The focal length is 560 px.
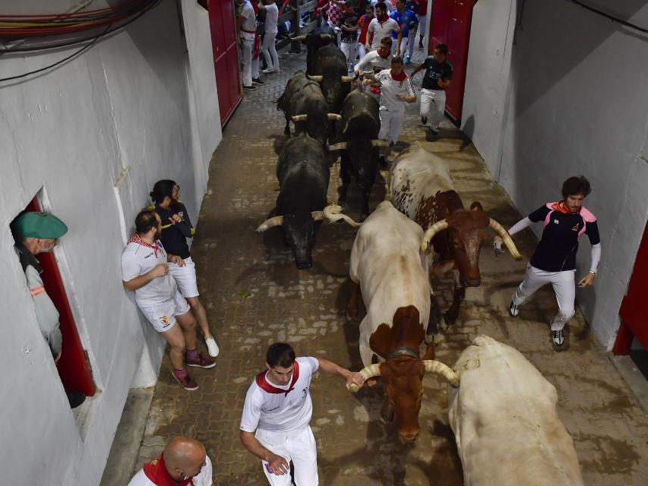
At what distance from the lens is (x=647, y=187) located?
5883 mm

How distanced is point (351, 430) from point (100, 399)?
2428mm

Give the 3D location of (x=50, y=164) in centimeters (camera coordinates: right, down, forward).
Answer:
(-199, -57, 410)

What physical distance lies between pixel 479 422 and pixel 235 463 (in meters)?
2.37

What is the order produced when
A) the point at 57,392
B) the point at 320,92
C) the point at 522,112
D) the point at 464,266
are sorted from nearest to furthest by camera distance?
the point at 57,392 < the point at 464,266 < the point at 522,112 < the point at 320,92

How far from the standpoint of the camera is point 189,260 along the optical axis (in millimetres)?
6371

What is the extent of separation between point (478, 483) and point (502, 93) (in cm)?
790

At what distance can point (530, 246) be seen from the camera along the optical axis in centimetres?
862

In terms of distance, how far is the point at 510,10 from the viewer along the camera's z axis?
32.5 ft

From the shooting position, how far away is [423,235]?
6633mm

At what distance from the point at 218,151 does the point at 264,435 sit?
868 centimetres

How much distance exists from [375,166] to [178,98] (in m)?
3.39

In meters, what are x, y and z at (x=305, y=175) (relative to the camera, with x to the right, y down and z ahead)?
(-0.29, -1.03, 8.57)

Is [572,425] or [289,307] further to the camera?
[289,307]

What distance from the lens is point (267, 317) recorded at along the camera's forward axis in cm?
726

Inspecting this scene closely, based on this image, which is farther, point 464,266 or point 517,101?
point 517,101

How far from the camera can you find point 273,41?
17154mm

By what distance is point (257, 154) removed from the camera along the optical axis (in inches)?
474

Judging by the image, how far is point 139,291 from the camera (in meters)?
5.60

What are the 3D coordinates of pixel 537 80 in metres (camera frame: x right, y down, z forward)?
(3.40, -2.59, 8.83)

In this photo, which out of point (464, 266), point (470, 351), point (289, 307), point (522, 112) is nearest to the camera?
point (470, 351)

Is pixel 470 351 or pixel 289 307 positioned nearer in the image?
pixel 470 351

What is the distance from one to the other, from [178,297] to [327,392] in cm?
194
